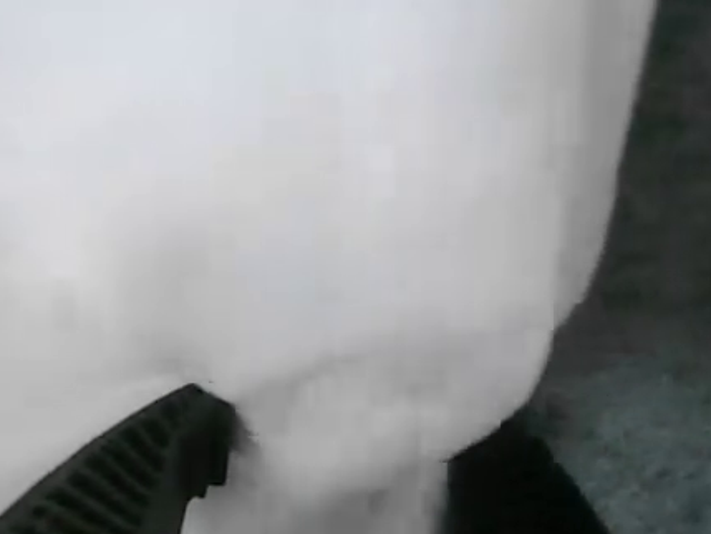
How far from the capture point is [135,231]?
0.388ft

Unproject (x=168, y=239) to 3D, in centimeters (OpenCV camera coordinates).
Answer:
(-3.0, -0.4, 11.7)

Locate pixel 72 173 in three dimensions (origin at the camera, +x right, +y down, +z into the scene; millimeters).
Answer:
(-45, -15, 117)

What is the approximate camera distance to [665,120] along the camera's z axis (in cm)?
9.4

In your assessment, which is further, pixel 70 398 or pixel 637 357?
pixel 70 398

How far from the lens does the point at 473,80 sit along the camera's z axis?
0.096 metres

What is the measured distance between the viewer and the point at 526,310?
0.105 m

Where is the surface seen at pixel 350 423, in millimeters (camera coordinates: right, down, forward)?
(-1, 25, 119)

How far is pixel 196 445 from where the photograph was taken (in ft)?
0.367

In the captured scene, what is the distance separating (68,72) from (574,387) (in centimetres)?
8.7

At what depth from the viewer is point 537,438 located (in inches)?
4.46

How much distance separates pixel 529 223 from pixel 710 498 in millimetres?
55

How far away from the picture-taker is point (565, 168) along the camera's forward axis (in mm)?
97

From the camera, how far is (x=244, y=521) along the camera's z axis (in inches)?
5.13

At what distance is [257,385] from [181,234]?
1.08 inches

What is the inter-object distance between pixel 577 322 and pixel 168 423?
61 millimetres

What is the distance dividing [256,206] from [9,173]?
4.3 centimetres

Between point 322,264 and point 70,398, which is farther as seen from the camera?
point 70,398

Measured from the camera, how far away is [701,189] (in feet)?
0.319

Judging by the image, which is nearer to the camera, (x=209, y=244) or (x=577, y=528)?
(x=577, y=528)
